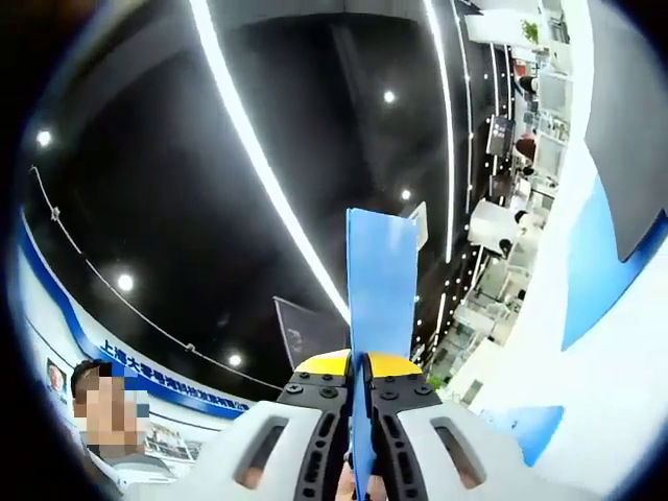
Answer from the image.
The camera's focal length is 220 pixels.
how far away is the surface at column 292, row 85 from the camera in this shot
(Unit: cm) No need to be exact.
164 centimetres

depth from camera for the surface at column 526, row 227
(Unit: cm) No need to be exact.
209 centimetres

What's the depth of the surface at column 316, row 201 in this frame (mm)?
2447 millimetres

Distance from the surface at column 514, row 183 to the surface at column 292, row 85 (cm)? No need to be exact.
326 centimetres

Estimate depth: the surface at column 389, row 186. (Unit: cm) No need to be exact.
311 centimetres

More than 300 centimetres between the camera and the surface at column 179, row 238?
No

